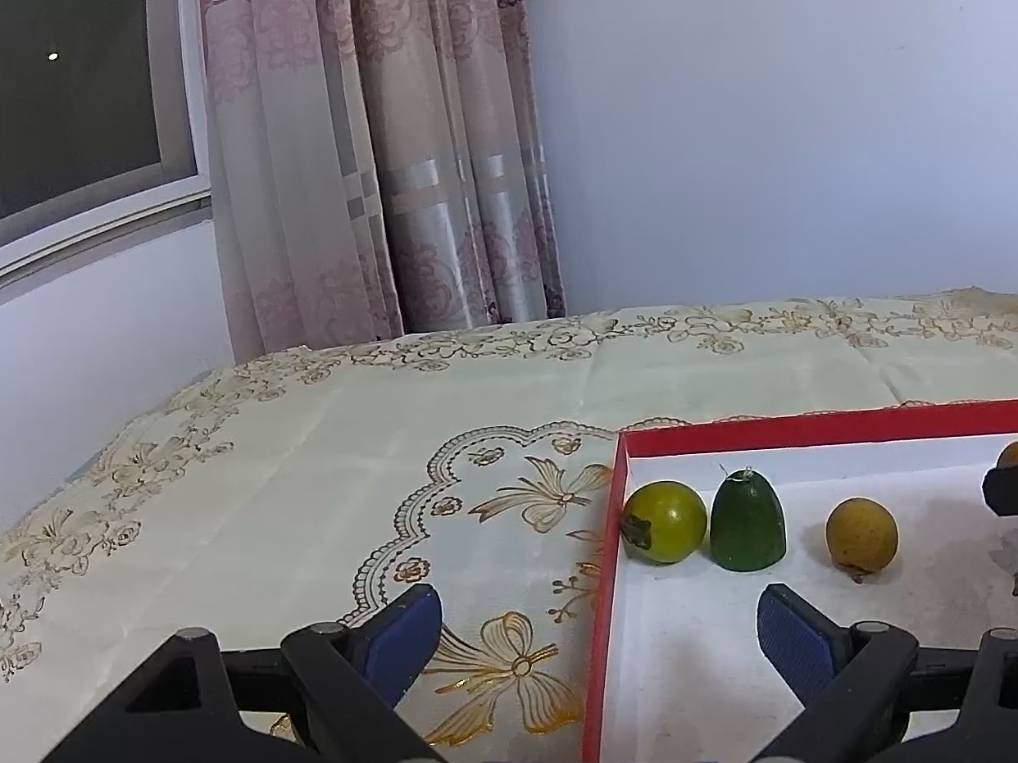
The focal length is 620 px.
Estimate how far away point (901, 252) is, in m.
1.040
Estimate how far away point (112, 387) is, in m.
0.678
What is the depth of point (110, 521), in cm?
33.8
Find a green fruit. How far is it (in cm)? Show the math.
Location: (749, 539)
Opposite edges: (710, 521), (783, 518)
Size in pixels = sqrt((783 - 710)^2 + (521 - 518)^2) = 73 px
Physical size: about 3.0 cm
Depth = focal length * physical size / size in pixels = 620 * 3.0 / 73 = 25.5 cm
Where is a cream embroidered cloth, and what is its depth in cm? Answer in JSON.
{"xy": [302, 483], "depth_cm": 36.0}
